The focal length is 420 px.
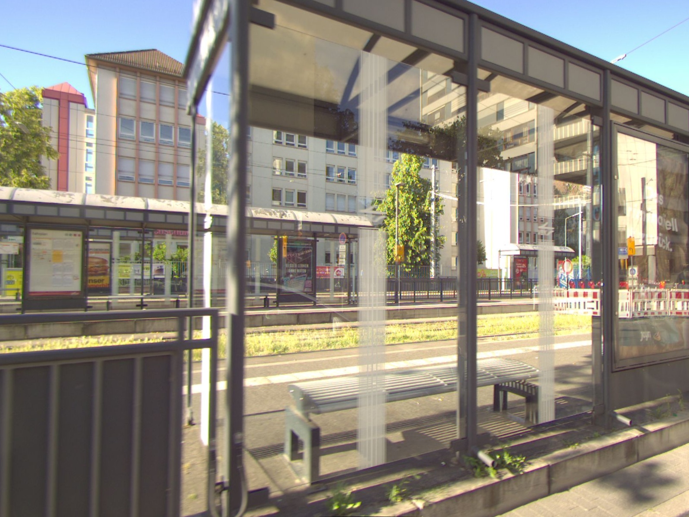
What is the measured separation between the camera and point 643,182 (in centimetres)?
343

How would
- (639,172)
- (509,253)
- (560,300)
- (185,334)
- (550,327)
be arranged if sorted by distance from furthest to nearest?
1. (509,253)
2. (560,300)
3. (185,334)
4. (639,172)
5. (550,327)

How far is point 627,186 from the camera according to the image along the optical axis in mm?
3297

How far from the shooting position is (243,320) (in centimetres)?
1138

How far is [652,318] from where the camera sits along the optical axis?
135 inches

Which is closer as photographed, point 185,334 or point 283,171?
point 185,334

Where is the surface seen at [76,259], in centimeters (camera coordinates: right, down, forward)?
(-742, 3, 1222)

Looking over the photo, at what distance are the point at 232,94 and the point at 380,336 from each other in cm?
806

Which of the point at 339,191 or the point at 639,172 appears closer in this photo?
the point at 639,172

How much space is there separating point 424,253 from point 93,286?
31223 millimetres

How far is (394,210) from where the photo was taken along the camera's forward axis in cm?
4415

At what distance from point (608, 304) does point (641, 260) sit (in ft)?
1.96

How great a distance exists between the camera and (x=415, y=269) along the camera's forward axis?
42.8 m

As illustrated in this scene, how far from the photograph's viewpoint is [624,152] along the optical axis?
10.9 ft

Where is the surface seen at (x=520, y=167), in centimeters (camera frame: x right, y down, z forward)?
(227, -112, 532)

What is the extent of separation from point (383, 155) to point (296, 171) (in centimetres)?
4736

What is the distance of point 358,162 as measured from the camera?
7.16ft

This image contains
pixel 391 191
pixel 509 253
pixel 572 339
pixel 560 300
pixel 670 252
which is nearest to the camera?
pixel 670 252

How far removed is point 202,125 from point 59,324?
8990mm

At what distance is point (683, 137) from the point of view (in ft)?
12.5

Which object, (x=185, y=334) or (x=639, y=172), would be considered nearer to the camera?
(x=639, y=172)

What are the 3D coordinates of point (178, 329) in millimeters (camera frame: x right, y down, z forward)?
(-4050, 1669, 10615)

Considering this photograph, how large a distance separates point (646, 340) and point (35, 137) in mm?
44030
